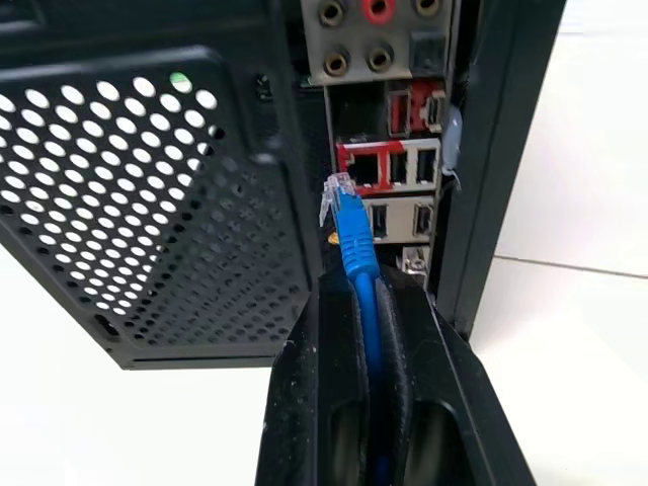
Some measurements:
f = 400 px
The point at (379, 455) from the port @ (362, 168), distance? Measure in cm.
8.9 centimetres
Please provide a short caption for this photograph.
A gripper holds a blue network cable near the rear ports of a computer.
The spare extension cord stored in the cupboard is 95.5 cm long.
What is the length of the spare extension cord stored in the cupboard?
The spare extension cord is 95.5 cm long.
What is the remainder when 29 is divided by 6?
The remainder is 5.
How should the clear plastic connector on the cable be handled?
Gently, without bending its plastic clip.
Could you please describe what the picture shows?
A black gripper holds a blue cable with a clear plastic connector in front of the rear panel of a black computer case, which has perforated metal and several ports, against a white background.
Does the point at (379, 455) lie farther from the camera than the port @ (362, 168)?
no
